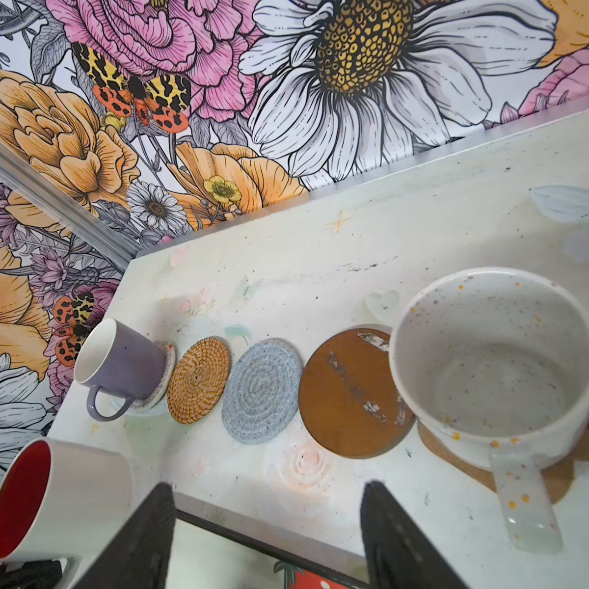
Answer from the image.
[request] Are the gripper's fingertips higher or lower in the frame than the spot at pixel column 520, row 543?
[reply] higher
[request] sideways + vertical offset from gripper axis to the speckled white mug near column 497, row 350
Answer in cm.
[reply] right 16.8, then down 4.2
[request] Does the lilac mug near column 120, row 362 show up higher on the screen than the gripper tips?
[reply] yes
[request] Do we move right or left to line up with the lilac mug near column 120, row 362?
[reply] left
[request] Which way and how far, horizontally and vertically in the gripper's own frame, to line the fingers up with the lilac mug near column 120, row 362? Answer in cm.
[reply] left 18.0, then down 15.5
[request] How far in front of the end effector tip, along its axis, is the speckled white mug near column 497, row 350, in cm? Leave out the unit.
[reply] 13.6
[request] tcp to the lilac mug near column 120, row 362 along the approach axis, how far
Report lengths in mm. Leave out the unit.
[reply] 286
